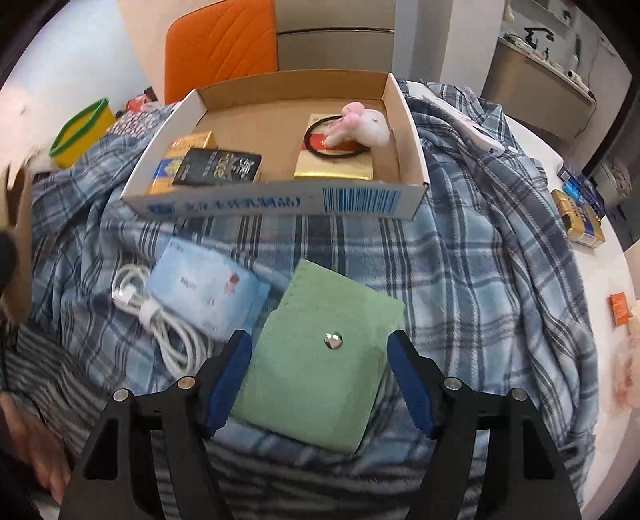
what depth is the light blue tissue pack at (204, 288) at About 13.0 centimeters from the camera.
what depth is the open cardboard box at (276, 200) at About 15.8 centimeters from the camera.
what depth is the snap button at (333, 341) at About 12.2 centimeters from the camera.
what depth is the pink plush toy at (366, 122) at About 14.7 centimeters from the camera.
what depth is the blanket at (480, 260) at About 15.1 centimeters from the camera.
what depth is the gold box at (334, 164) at About 16.5 centimeters from the camera.
